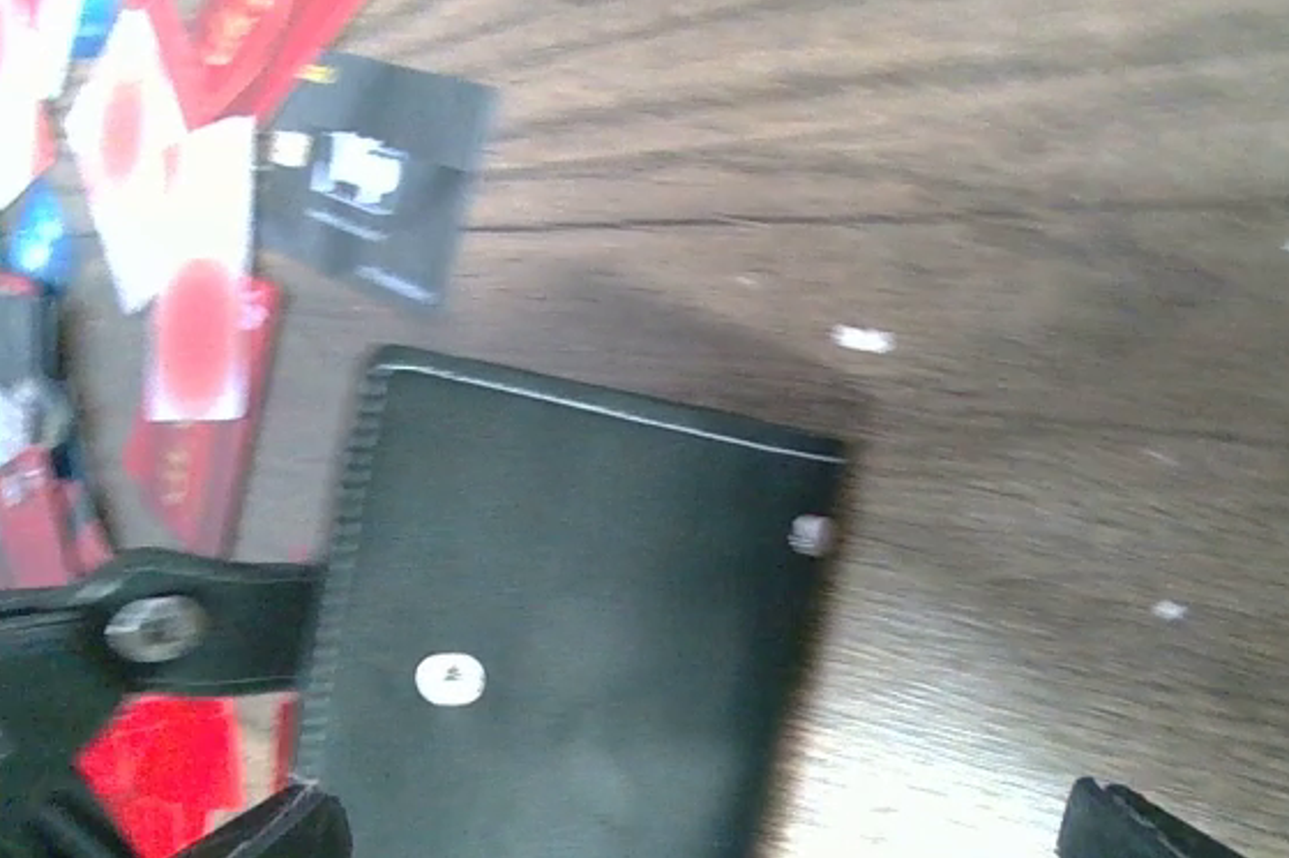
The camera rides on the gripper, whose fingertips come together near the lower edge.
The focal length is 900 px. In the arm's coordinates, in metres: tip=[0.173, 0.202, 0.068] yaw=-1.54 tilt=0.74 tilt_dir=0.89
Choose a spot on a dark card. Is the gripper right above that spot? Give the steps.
Dark card: at (374, 148)
Spot straight below the gripper: (916, 738)
Gap right in the image ~ -0.135 m
Gap up in the image ~ 0.127 m
Image right, in the arm's axes = (cos(yaw), sin(yaw)) = (cos(-1.54), sin(-1.54)) = (0.031, -1.000)
Image up, in the arm's axes = (-sin(yaw), cos(yaw)) = (1.000, 0.031)
Move = gap right * image right + gap up * image up = -0.135 * (0.031, -1.000) + 0.127 * (1.000, 0.031) = (0.123, 0.139) m
New position = tip + move = (0.173, 0.202) + (0.123, 0.139) = (0.296, 0.341) m
Length of the move = sqrt(0.123**2 + 0.139**2) = 0.186 m
Lined up (within 0.02 m)? 0.186 >= 0.02, so no
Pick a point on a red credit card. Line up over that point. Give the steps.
Red credit card: at (190, 464)
Spot straight below the gripper: (916, 738)
Gap right in the image ~ -0.227 m
Gap up in the image ~ 0.054 m
Image right, in the arm's axes = (cos(yaw), sin(yaw)) = (cos(-1.54), sin(-1.54)) = (0.031, -1.000)
Image up, in the arm's axes = (-sin(yaw), cos(yaw)) = (1.000, 0.031)
Move = gap right * image right + gap up * image up = -0.227 * (0.031, -1.000) + 0.054 * (1.000, 0.031) = (0.047, 0.229) m
New position = tip + move = (0.173, 0.202) + (0.047, 0.229) = (0.220, 0.431) m
Length of the move = sqrt(0.047**2 + 0.229**2) = 0.234 m
Lined up already (within 0.02 m)? 0.234 >= 0.02, so no
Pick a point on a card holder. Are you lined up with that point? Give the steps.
Card holder: at (568, 621)
Spot straight below the gripper: (916, 738)
Gap right in the image ~ -0.048 m
Gap up in the image ~ 0.019 m
Image right, in the arm's axes = (cos(yaw), sin(yaw)) = (cos(-1.54), sin(-1.54)) = (0.031, -1.000)
Image up, in the arm's axes = (-sin(yaw), cos(yaw)) = (1.000, 0.031)
Move = gap right * image right + gap up * image up = -0.048 * (0.031, -1.000) + 0.019 * (1.000, 0.031) = (0.018, 0.049) m
New position = tip + move = (0.173, 0.202) + (0.018, 0.049) = (0.191, 0.251) m
Length of the move = sqrt(0.018**2 + 0.049**2) = 0.052 m
Lined up (within 0.02 m)? 0.052 >= 0.02, so no
